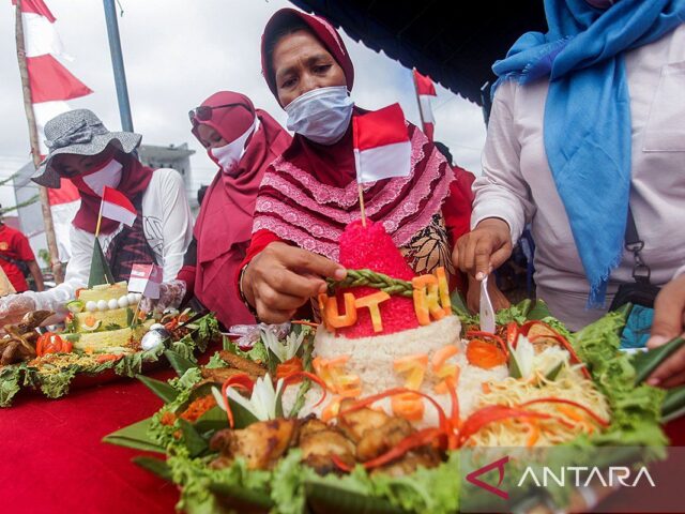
Straight-line distance, the fried chicken piece at (256, 442) to the red rice cone topper at (378, 261)? Tell me briefly.

Just about 32.4 centimetres.

What's the depth of the yellow noodles at (542, 427) in this frame? Tell me briefly.

Around 59.4 centimetres.

Compute the depth of pixel (539, 105) in camera coordinates. Answer in a sentence.

I'd say 109.6 centimetres.

Give the depth of the fried chicken piece at (256, 442) relative to the camera. Answer in a sentence.

It's about 59.3 centimetres away.

I'd like the distance from the camera to the woman wearing face mask at (331, 178). Tell me briefly.

Looks like 131.0 centimetres.

In terms of distance to the camera, which is greater: pixel (330, 365) or pixel (665, 51)? Answer in a sentence.

I think pixel (665, 51).

